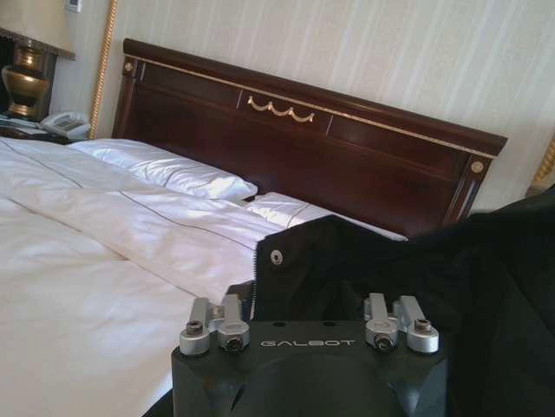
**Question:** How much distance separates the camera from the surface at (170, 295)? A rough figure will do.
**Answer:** about 25 inches

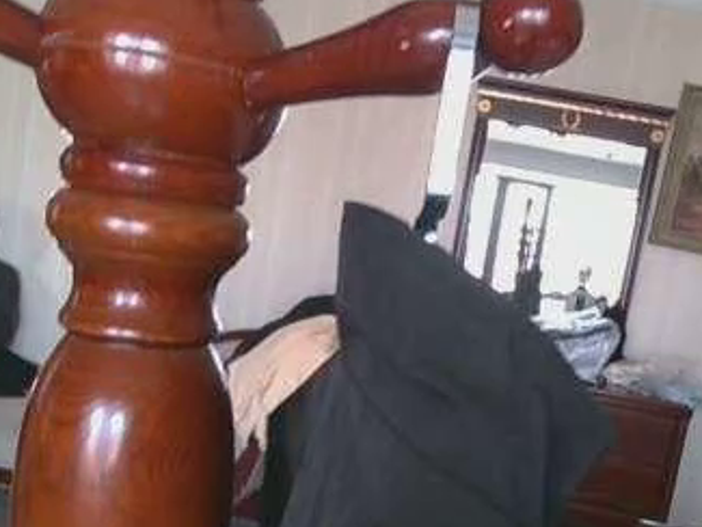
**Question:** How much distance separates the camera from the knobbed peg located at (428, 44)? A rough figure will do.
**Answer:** about 11 inches

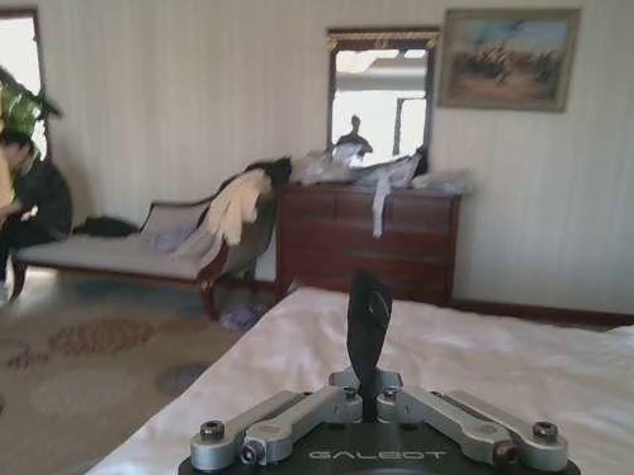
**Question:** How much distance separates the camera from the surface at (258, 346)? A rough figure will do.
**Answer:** about 51 inches

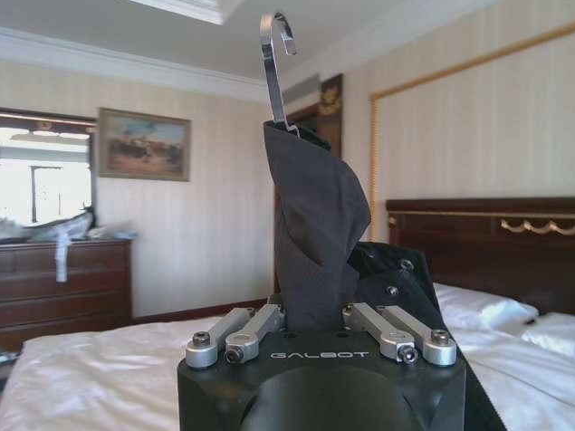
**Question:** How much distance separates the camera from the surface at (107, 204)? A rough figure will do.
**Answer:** about 127 inches

